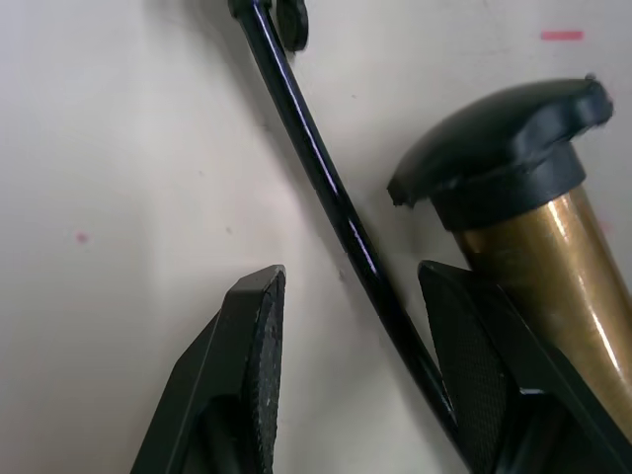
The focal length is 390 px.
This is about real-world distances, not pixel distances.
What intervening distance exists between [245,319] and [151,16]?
0.100 meters

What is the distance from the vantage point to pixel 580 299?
0.265 feet

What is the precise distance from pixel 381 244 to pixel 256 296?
0.165 feet

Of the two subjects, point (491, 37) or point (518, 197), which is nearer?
point (518, 197)

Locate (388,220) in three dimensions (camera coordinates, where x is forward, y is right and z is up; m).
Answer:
(0.113, 0.022, 0.005)

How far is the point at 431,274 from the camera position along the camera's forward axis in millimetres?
90

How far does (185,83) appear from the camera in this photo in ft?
0.379

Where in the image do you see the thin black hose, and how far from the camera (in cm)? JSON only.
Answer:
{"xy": [335, 197], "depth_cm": 10.9}

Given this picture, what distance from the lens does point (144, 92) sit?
117 mm

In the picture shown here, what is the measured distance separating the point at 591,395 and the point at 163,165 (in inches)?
4.58

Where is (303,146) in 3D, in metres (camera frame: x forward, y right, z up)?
(0.107, -0.003, 0.025)

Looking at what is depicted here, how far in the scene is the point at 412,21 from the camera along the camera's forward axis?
0.113 m

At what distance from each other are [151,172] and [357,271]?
0.069m

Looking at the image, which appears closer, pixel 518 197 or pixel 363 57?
pixel 518 197

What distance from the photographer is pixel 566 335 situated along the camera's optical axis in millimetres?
83

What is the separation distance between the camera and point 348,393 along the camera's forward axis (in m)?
0.116

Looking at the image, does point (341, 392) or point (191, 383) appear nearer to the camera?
point (191, 383)

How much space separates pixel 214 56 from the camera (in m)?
0.114
